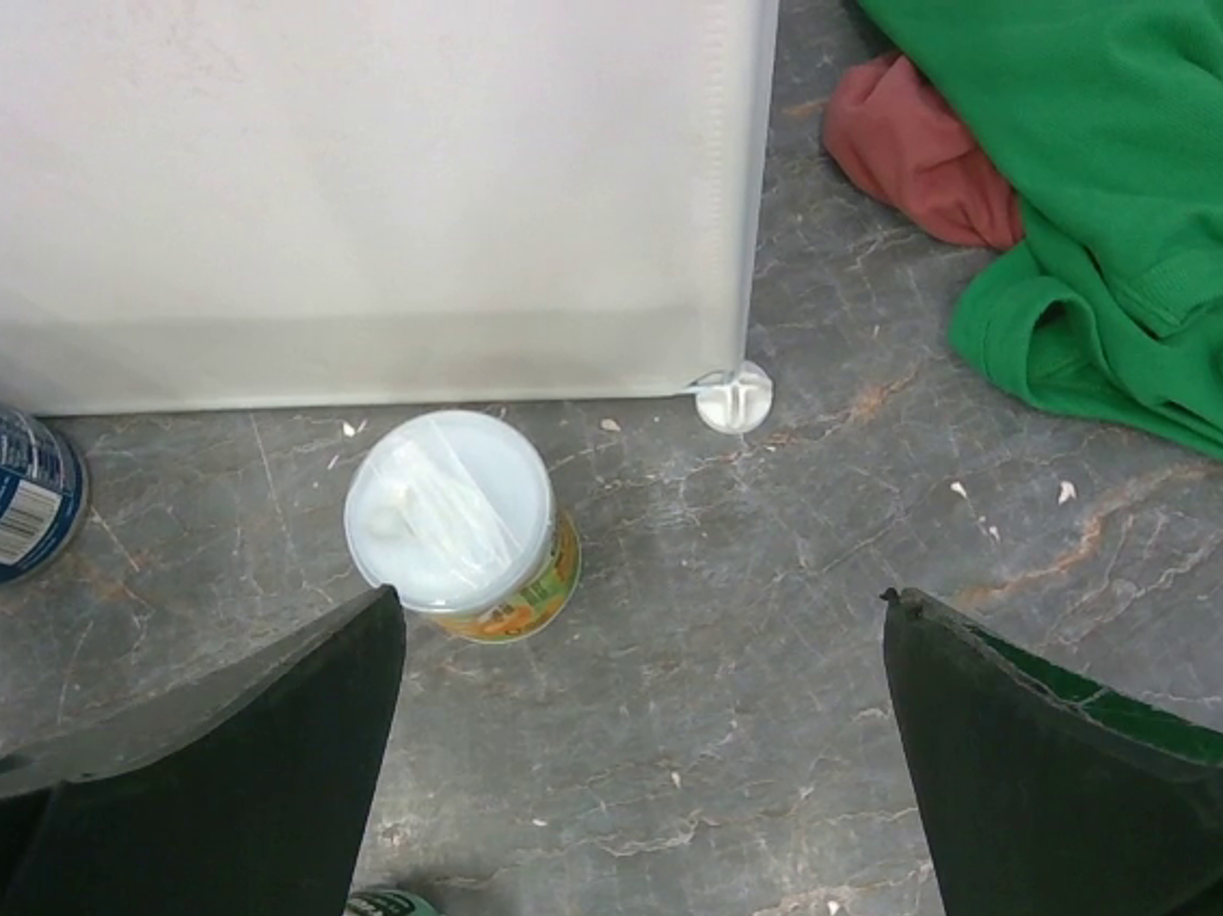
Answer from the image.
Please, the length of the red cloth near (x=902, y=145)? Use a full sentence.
From one end to the other, the red cloth near (x=902, y=145) is roughly 107 mm.

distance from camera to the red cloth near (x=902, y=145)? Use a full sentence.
By my estimate, the red cloth near (x=902, y=145) is 383 mm from the camera.

